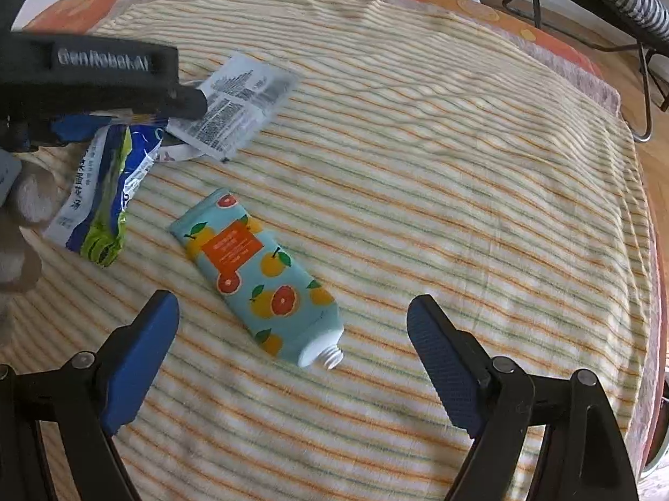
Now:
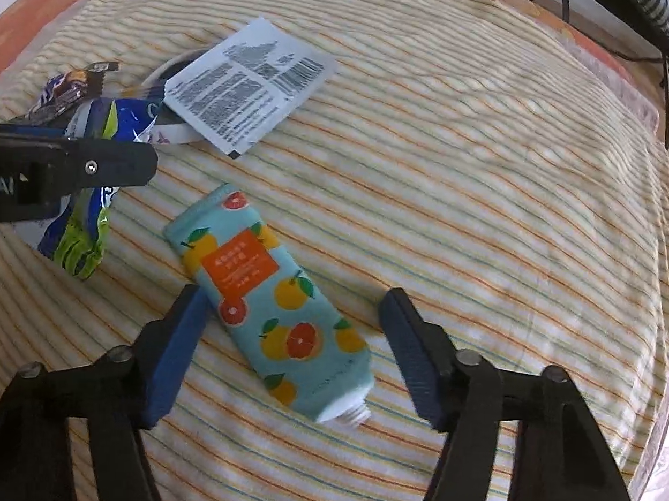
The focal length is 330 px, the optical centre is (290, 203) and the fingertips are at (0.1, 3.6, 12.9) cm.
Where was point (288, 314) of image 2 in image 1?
[271, 280]
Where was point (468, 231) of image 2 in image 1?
[421, 210]
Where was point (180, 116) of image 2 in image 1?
[181, 139]
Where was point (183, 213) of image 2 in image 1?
[186, 212]
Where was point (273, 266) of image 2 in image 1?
[258, 245]
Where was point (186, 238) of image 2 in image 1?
[188, 232]
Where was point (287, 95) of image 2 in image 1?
[263, 110]
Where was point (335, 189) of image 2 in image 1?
[306, 185]
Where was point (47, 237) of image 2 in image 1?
[74, 236]
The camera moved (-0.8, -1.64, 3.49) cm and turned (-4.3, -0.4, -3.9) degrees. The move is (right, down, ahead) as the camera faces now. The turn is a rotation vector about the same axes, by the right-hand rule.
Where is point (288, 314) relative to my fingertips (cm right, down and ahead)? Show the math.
Match in image 1: (271, 280)
Lens distortion: small
With the camera's turn undone = (271, 280) rotated by (4.3, 0.4, 3.9) degrees = (269, 253)
Disparity in y = 253 − 314 = -61 px
Pixels from centre = 253 − 203 = 50 px
Depth = (focal length × move down − pixels from centre × move ahead) / disparity = (330 × (-1.64) − 50 × 3.49) / (-61) = (-541.2 − 174.5) / (-61) = -715.7 / (-61) = 11.7 cm
Right of the camera ≈ -0.1 cm
Down from the camera ≈ 4.1 cm
Offset = (right, down, depth) − fingertips = (-0.1, 4.1, 11.7) − (0.1, 3.6, 12.9) = (-0.2, 0.5, -1.2) cm
Between the fingers? yes
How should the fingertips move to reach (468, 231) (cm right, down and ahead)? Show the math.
Match in image 1: (421, 210)
Lens distortion: too large to triangulate
Estimated depth ≈ 12.9 cm
Right of the camera ≈ 7.8 cm
Down from the camera ≈ 1.2 cm
Offset = (right, down, depth) − fingertips = (7.8, 1.2, 12.9) − (0.1, 3.6, 12.9) = (7.7, -2.4, 0.0) cm
Between the fingers? no
